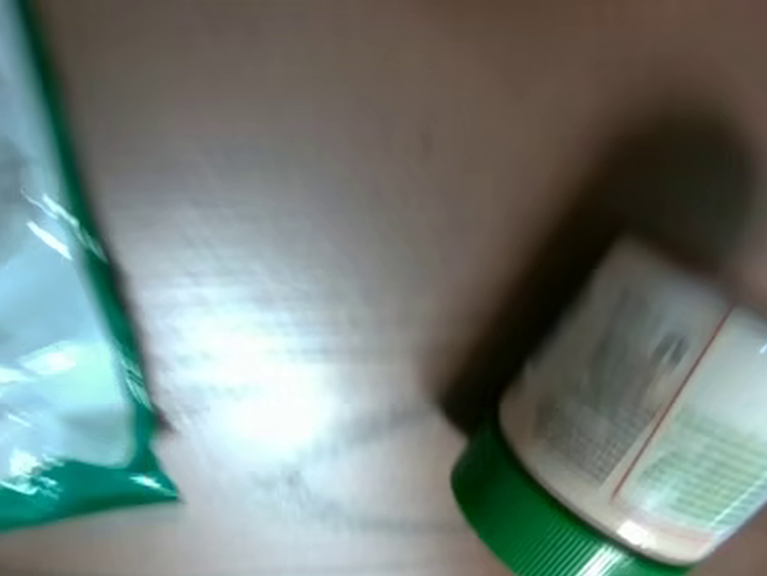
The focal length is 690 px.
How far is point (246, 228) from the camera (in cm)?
16.8
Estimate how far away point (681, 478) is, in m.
0.15
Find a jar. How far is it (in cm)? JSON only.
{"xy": [677, 402], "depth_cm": 14.9}
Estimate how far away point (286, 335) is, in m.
0.19
